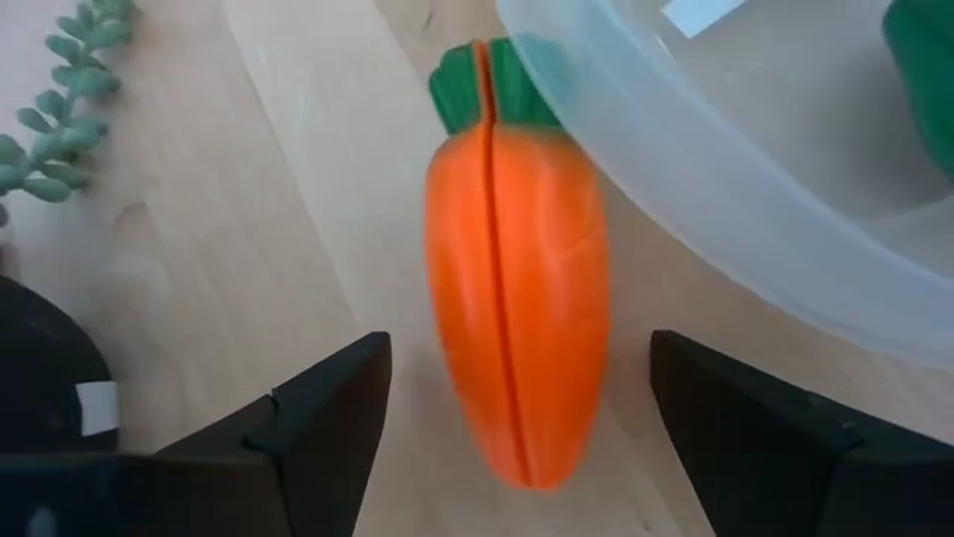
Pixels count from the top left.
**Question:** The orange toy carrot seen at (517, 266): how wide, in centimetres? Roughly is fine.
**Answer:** That'd be about 3 centimetres.

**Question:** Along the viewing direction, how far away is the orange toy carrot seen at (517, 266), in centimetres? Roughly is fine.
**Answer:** About 9 centimetres from the camera.

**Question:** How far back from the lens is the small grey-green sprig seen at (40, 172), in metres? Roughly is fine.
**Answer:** Maybe 0.15 metres.

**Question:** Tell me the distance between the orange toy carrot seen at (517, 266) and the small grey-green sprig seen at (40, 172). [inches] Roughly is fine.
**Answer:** approx 6 inches

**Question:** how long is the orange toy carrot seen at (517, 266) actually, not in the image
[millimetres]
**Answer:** It measures roughly 88 millimetres.

